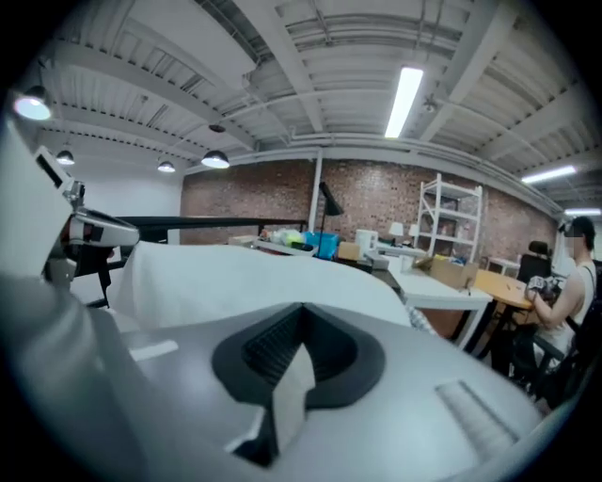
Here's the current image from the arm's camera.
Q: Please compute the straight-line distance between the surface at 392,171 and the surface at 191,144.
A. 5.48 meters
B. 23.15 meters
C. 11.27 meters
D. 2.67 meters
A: A
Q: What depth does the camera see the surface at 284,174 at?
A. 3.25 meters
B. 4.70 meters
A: A
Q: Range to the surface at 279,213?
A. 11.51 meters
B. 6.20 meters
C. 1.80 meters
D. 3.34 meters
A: D
